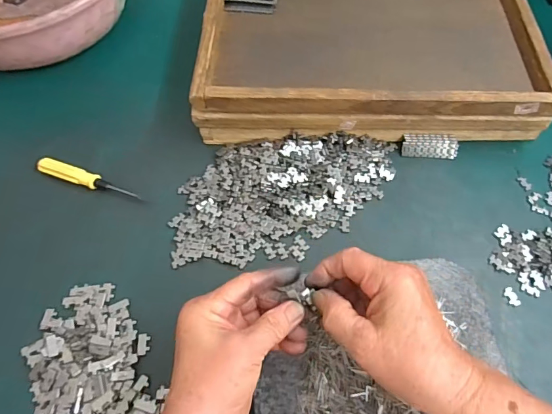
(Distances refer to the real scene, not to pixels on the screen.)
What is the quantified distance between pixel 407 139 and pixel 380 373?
28.6cm

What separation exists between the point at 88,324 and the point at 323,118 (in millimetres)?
291

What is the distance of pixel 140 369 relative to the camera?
390 mm

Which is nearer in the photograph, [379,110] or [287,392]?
[287,392]

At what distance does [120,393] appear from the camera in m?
0.38

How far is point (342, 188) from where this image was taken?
0.45 m

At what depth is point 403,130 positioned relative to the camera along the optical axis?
1.505 ft

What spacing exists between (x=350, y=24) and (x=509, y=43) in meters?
0.20

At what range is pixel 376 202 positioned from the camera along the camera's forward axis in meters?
0.45

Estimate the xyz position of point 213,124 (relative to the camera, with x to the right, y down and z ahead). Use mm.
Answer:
(-65, -92, 467)

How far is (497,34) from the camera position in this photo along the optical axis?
1.571 ft

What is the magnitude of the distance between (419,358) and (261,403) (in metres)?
0.16

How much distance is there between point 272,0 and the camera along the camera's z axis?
517mm

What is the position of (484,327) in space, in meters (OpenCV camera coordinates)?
(0.191, 0.109, 0.368)

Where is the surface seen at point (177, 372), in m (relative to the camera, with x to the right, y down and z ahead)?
(-0.061, 0.107, 0.296)

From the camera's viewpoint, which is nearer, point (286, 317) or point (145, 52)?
point (286, 317)

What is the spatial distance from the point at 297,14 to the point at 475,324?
0.41 meters

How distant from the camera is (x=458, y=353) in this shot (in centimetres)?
26.6

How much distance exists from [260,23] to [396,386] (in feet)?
1.39

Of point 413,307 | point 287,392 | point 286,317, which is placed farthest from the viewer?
point 287,392

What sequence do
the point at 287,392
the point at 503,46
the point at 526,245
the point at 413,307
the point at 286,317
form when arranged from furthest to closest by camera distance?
the point at 503,46 > the point at 526,245 > the point at 287,392 > the point at 286,317 > the point at 413,307

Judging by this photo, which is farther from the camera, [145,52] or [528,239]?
[145,52]

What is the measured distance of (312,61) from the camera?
0.48m
